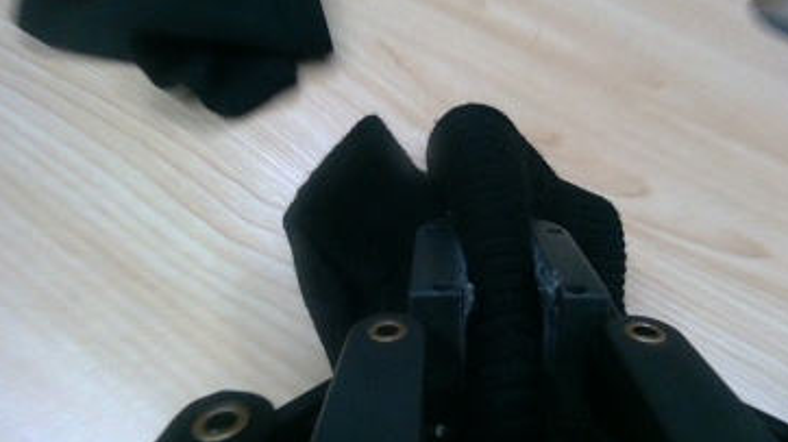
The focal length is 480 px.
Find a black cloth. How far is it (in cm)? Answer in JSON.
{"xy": [218, 33], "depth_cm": 18.9}
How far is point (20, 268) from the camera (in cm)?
16.0
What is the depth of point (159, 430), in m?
0.139
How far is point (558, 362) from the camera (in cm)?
7.8
